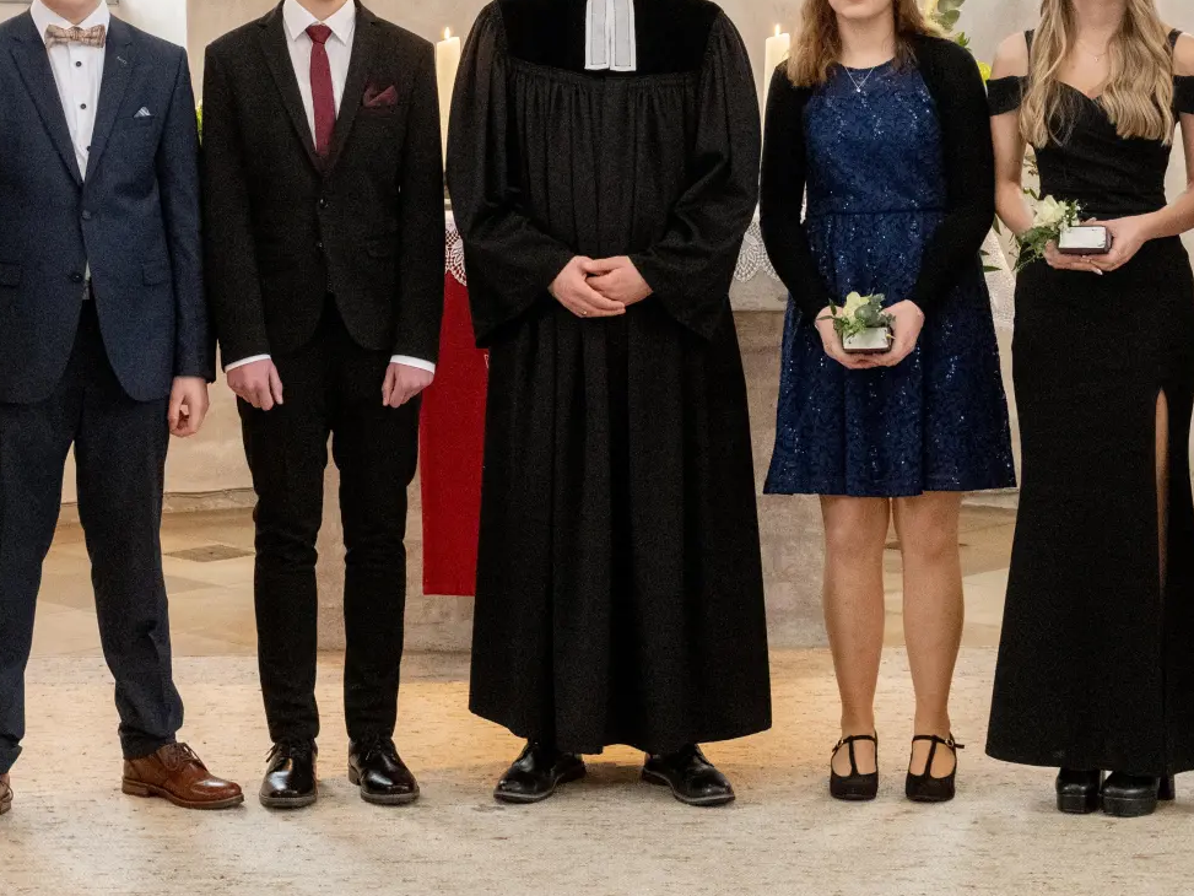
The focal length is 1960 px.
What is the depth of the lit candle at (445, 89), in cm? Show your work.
Endpoints: (452, 33), (442, 160)
Real size ~ 35.5 cm
Size in the image = sqrt((452 - 442)**2 + (160 - 33)**2) = 127 px
Depth = focal length * real size / size in the image = 1960 * 35.5 / 127 = 547.9 cm
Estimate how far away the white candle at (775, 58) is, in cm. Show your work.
Endpoints: (773, 25), (765, 91)
Real size ~ 18.7 cm
Size in the image = sqrt((773 - 765)**2 + (91 - 25)**2) = 66 px
Depth = focal length * real size / size in the image = 1960 * 18.7 / 66 = 555.3 cm
